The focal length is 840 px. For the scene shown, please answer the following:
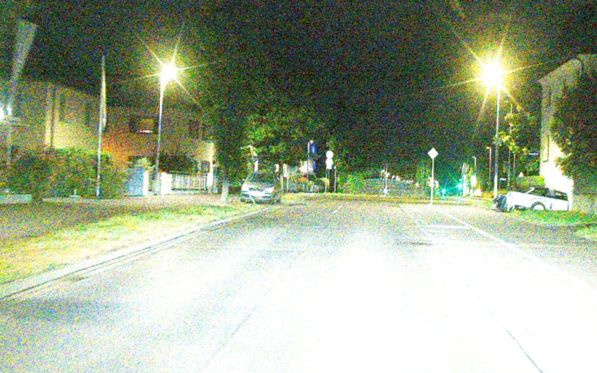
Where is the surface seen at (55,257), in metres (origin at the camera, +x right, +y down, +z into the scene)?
(-3.58, 1.00, 12.85)

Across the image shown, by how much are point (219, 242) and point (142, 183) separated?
23.8 meters

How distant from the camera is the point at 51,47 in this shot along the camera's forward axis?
163 feet

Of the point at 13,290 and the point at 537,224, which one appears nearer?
the point at 13,290

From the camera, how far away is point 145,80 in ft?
215

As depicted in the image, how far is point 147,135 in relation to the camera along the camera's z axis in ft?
211

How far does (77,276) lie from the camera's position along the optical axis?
40.1 feet

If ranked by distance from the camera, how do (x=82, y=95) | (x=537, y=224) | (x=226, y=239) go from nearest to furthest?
(x=226, y=239) < (x=537, y=224) < (x=82, y=95)

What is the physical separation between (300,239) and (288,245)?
4.29 feet

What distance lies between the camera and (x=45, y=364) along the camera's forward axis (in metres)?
6.87

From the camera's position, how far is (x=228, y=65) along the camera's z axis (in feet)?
107

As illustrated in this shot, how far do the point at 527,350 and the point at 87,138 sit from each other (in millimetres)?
46782

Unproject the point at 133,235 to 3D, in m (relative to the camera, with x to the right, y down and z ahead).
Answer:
(-3.16, 0.90, 16.62)

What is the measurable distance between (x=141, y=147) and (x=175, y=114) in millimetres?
3527

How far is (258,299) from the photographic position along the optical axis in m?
10.4

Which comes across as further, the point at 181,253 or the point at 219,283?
the point at 181,253

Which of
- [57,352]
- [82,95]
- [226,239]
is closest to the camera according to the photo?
[57,352]

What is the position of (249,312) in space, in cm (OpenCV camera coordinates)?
(-53, 133, 938)

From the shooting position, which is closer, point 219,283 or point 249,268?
point 219,283

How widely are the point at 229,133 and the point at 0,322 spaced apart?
2158cm

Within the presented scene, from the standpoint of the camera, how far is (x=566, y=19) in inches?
1702

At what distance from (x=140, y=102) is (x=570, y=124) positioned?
41213 mm

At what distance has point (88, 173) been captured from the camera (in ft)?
125
